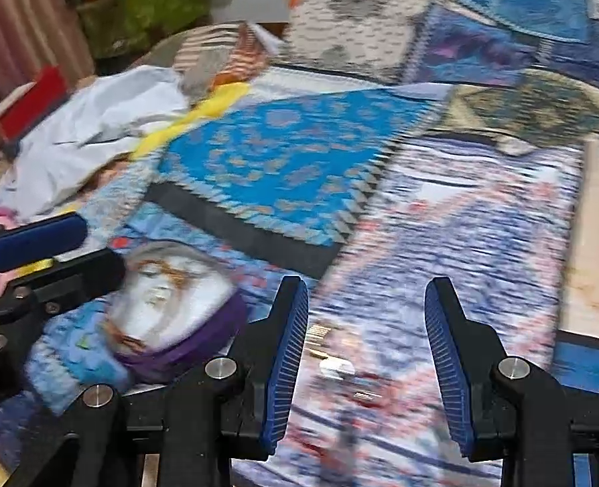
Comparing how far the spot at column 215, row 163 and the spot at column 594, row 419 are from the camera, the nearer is the spot at column 594, row 419.
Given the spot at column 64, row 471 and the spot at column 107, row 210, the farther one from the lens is the spot at column 107, row 210.
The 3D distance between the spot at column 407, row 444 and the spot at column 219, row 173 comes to 11.1 inches.
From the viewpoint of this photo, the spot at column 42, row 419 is 9.3 inches away.
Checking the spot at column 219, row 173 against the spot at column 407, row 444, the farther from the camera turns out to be the spot at column 219, row 173.
